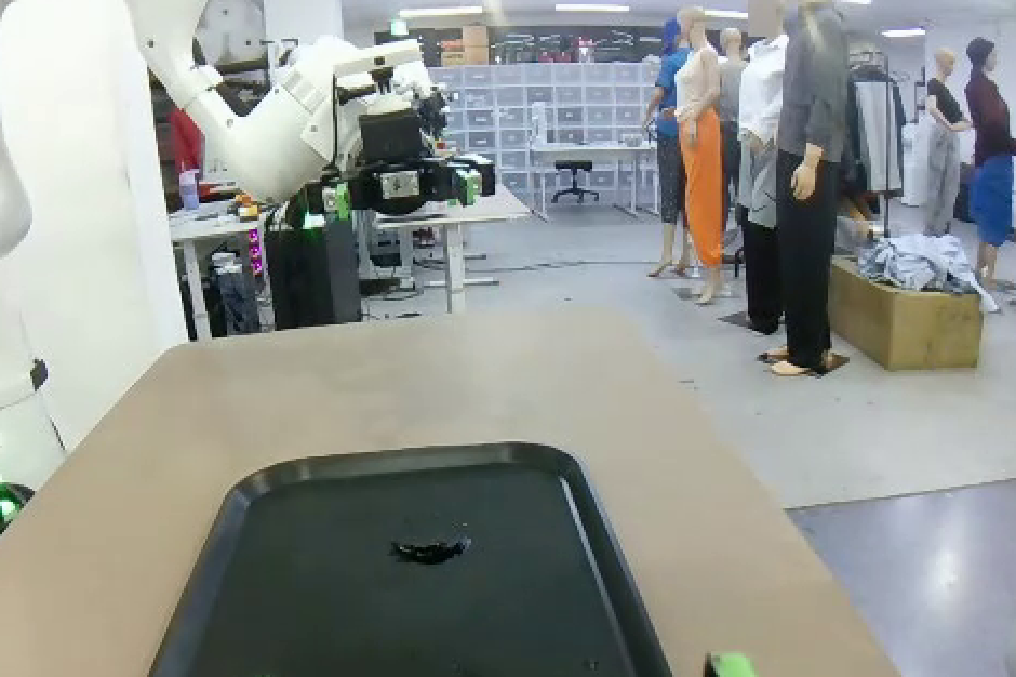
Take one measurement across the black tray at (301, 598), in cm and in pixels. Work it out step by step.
Real size ≈ 26.7 cm
Edges: (159, 651), (646, 611)
Apparent size = √((646 − 159)² + (651 − 611)²) = 489 px
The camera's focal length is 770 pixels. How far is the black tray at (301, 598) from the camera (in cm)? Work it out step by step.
Depth = focal length × real size / apparent size = 770 × 26.7 / 489 = 42.0 cm
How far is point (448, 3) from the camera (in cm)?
518.3
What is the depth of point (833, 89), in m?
2.547
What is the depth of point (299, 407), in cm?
74.2
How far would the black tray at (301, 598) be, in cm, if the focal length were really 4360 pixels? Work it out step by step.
Depth = focal length × real size / apparent size = 4360 × 26.7 / 489 = 238.1 cm
